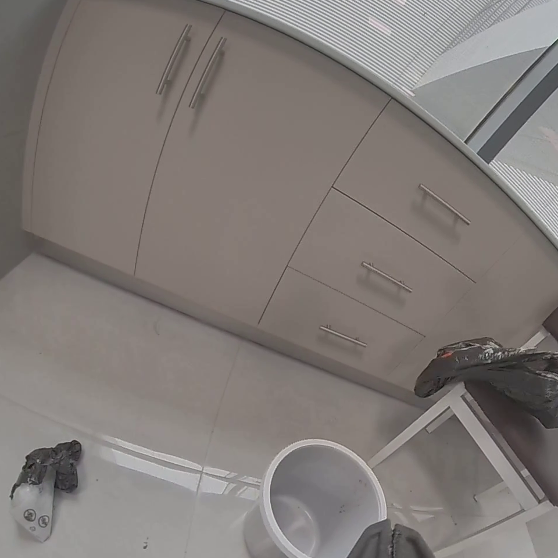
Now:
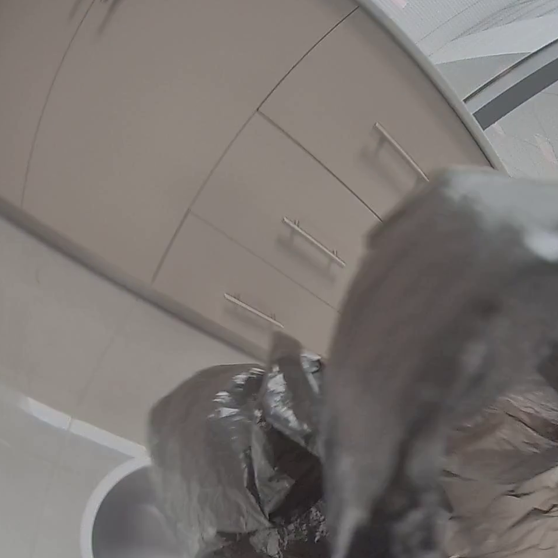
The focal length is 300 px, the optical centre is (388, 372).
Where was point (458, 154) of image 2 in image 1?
[484, 196]
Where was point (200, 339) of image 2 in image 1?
[296, 366]
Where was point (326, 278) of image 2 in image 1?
[397, 302]
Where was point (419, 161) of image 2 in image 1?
[455, 206]
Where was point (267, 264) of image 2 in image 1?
[351, 298]
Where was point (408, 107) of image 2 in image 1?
[440, 167]
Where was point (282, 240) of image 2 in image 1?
[361, 279]
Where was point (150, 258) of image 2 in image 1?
[257, 306]
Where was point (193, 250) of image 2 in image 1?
[292, 295]
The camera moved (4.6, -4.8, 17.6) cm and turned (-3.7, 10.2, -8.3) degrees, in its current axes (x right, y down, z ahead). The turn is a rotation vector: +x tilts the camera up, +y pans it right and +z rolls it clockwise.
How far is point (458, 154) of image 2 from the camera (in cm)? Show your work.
In image 1: (484, 196)
Lens distortion: too large to triangulate
Depth by eye ≈ 43.6 cm
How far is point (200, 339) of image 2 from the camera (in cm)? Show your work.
In image 1: (296, 366)
Lens distortion: too large to triangulate
Depth by eye ≈ 72.7 cm
